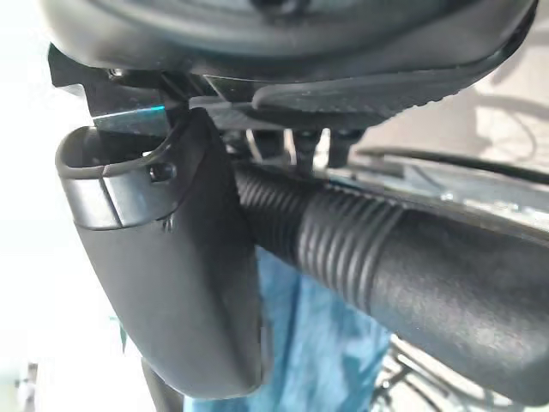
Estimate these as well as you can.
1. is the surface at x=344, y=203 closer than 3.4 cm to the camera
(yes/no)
no
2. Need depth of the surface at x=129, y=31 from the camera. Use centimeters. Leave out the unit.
3.8
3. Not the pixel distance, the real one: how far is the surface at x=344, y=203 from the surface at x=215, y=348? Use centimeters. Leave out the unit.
4.9
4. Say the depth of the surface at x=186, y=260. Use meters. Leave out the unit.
0.056
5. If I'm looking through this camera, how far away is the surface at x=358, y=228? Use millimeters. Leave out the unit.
58
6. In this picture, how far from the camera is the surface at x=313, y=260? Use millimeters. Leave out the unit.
72
